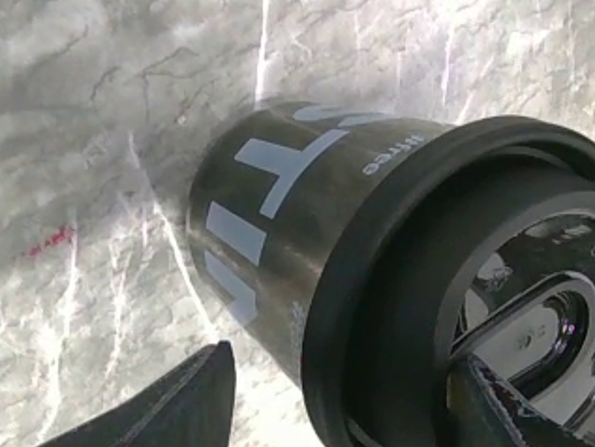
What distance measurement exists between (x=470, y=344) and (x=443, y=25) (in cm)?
14.8

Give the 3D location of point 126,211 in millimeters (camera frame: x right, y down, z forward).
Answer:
(-46, -3, 207)

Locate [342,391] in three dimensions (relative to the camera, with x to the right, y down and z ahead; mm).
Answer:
(9, 32, 138)

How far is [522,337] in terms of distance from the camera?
0.148m

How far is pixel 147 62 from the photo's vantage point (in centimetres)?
19.8

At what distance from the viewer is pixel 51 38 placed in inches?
7.23

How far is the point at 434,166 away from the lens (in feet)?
0.449

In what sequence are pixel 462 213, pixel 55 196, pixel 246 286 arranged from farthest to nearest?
1. pixel 55 196
2. pixel 246 286
3. pixel 462 213

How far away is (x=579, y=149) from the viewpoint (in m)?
0.151

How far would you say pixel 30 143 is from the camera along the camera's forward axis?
188 mm

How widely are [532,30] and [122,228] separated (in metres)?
0.172

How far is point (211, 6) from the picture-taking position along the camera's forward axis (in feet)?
0.669

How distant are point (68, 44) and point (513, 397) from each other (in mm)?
135

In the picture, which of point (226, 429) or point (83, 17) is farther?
point (83, 17)

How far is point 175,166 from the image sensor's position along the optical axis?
21.2 centimetres

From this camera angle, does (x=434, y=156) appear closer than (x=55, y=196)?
Yes

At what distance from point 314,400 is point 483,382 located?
3.5 centimetres

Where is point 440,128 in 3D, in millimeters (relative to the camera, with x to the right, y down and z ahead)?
(30, -20, 155)

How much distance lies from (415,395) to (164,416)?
0.047 metres

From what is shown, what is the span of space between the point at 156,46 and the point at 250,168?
4.2 centimetres

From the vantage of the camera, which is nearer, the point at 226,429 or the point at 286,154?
the point at 226,429

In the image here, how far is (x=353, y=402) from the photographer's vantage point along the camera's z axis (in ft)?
0.460

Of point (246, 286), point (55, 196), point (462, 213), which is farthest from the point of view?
point (55, 196)
